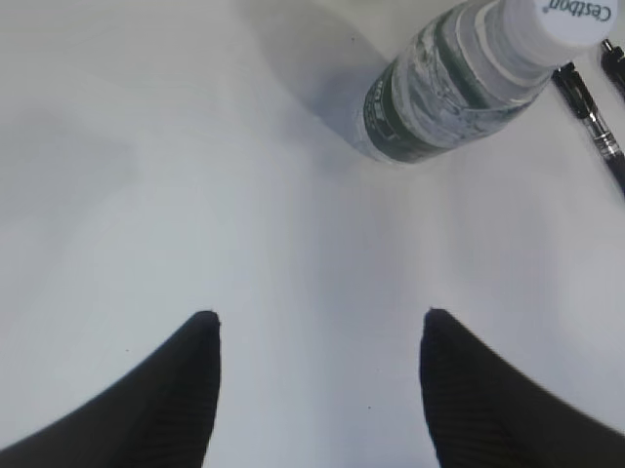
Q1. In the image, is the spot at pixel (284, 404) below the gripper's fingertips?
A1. yes

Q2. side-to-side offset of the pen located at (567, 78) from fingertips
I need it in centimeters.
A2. right 17.3 cm

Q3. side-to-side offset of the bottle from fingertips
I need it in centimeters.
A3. right 6.0 cm

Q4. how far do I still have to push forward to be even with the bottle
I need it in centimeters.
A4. approx. 8.6 cm

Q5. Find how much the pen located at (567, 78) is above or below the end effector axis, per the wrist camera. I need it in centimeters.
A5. up 4.3 cm

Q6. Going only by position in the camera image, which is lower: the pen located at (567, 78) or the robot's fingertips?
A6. the robot's fingertips

